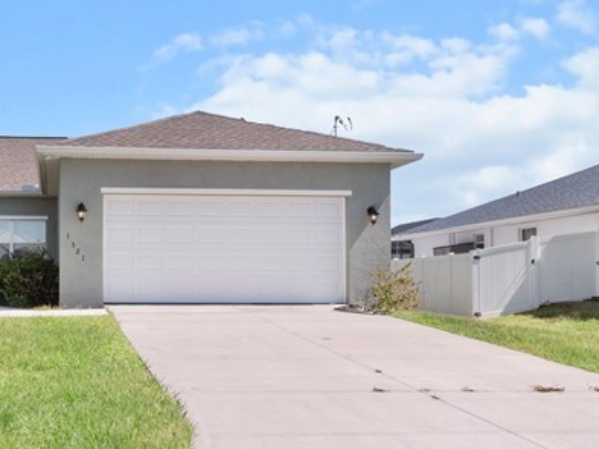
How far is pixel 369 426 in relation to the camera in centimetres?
649

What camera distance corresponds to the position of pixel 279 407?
23.0 feet

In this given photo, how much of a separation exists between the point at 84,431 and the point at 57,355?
3.66 meters

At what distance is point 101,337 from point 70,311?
14.0ft

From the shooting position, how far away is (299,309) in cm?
1534

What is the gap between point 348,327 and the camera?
41.7 feet

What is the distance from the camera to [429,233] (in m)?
35.6

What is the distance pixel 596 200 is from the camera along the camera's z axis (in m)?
24.6

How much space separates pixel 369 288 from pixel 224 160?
362cm

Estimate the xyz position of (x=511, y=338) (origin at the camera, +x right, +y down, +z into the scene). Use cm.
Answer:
(267, 148, 1225)

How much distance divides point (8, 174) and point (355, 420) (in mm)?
15916

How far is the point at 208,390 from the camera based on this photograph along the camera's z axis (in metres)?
7.60

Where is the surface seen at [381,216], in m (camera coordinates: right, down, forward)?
(1.45, -0.17, 16.80)

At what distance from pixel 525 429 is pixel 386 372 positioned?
2358 millimetres

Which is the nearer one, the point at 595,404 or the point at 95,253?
the point at 595,404

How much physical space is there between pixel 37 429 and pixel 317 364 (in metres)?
4.03

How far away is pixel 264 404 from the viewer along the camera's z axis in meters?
7.09

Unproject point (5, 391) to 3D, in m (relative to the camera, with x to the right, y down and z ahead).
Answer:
(-2.54, 1.48, 7.05)

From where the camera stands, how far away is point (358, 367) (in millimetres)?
9192
